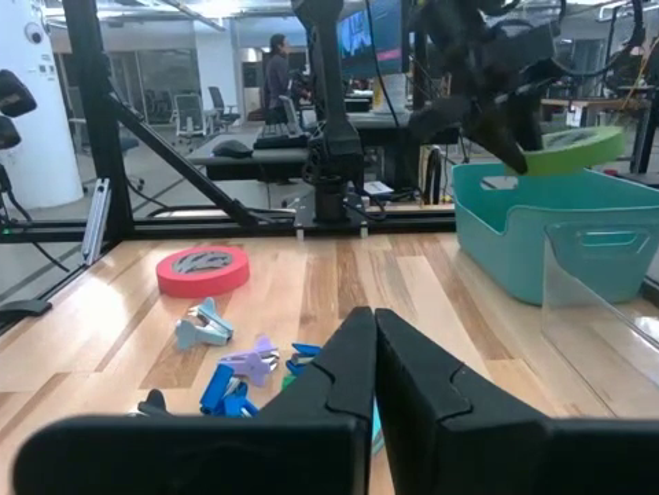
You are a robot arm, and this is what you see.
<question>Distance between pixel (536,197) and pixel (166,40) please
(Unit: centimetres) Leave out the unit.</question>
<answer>429.6</answer>
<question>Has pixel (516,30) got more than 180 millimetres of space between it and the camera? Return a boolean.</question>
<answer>true</answer>
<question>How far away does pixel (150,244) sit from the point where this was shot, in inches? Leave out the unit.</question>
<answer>29.6</answer>
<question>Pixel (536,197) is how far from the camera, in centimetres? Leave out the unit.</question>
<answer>68.1</answer>
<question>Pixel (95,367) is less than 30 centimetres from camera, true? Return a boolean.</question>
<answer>false</answer>
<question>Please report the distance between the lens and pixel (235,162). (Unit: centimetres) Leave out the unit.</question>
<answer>116.5</answer>
